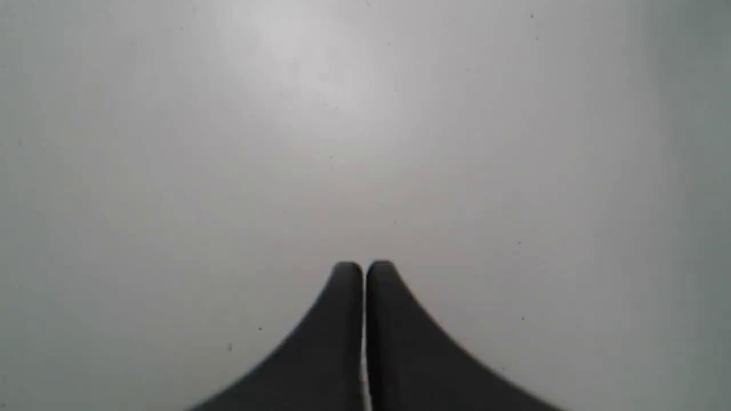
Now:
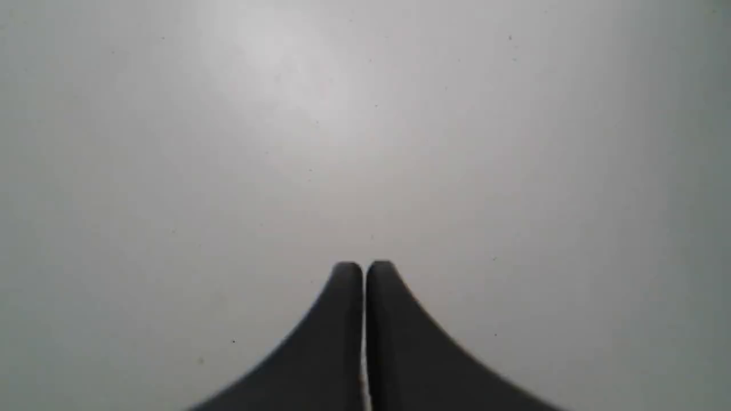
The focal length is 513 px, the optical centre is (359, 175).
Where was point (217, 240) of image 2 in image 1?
[228, 234]
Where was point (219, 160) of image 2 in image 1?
[230, 154]
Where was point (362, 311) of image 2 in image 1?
on the gripper
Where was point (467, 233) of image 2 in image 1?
[478, 228]
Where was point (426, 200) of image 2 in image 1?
[436, 194]
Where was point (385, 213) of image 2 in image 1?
[395, 207]
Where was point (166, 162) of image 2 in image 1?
[177, 157]
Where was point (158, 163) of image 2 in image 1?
[170, 158]
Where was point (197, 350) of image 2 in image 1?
[209, 343]
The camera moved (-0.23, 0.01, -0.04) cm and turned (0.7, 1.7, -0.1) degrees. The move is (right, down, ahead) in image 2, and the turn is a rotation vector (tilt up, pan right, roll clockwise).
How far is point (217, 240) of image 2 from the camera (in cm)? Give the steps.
Match in image 1: (228, 234)
Lens distortion: small
Corrected for the turn = (228, 234) rotated by (-0.7, -1.7, 0.1) degrees = (211, 241)
Disparity in x = 211 - 217 = -6 px, too small to triangulate
Depth by eye ~ 23.1 cm
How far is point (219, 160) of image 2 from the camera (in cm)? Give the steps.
Match in image 1: (230, 154)
Lens distortion: small
Corrected for the turn = (230, 154) rotated by (-0.7, -1.7, 0.1) degrees = (214, 160)
Disparity in x = 214 - 219 = -5 px, too small to triangulate
Depth by eye ~ 23.5 cm
